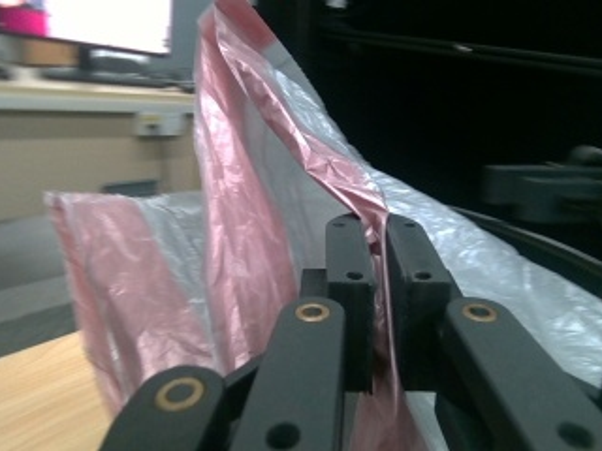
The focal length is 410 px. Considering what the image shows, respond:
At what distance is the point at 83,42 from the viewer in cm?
159.3

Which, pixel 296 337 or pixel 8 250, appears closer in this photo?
pixel 296 337

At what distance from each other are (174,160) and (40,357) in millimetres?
1253

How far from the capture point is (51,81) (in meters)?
1.409

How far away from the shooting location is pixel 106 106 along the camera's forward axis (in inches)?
54.75

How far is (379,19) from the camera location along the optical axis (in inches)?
53.44

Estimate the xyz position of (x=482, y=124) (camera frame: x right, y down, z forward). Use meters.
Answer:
(0.544, -0.301, 1.186)

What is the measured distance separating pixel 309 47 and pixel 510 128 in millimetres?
737

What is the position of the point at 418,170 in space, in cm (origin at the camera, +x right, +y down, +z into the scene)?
(40.6, -19.1, 138.3)

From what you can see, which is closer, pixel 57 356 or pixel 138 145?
pixel 57 356

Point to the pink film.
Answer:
[379,282]

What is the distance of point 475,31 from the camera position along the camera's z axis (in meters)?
1.138

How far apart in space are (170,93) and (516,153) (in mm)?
1256

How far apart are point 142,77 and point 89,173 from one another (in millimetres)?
508

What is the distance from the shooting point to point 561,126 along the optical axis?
1.033m

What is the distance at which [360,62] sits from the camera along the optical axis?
1.461 meters

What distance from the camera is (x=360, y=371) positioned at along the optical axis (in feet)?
0.270

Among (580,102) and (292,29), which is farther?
(292,29)
